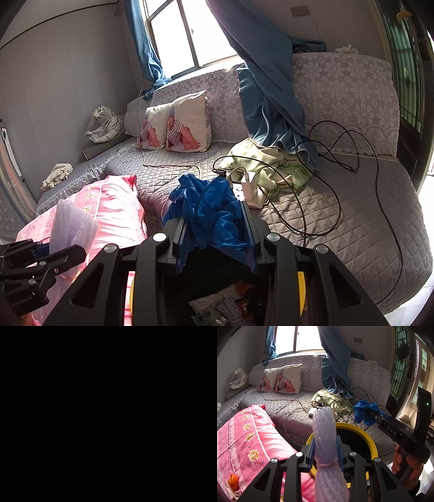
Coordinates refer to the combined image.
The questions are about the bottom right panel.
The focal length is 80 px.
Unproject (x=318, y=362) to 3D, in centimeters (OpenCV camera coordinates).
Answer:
(-8.9, -67.4, 84.4)

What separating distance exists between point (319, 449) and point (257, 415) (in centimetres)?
44.1

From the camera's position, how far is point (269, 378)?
34.83 inches

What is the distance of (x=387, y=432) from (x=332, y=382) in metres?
0.735

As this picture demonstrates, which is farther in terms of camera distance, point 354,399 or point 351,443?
point 354,399

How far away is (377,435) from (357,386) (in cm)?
57.3

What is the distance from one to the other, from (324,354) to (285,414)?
82.9cm

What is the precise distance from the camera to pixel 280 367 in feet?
2.869

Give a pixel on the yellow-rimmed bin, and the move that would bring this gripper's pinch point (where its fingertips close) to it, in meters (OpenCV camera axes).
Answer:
(370, 438), offset (0.190, 0.052, 0.180)

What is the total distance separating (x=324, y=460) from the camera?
8.7 cm

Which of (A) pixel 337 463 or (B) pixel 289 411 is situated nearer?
(A) pixel 337 463

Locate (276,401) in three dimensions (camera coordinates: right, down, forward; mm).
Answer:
(-483, -165, 704)

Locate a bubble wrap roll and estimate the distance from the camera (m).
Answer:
(324, 429), 0.097 m

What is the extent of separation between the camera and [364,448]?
1.058ft

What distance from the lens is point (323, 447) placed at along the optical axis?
0.296 feet

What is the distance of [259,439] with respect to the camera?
0.749 feet

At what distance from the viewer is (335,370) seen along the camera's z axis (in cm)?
71.3

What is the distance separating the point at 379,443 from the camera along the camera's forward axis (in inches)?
15.86

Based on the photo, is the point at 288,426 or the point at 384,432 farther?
the point at 288,426
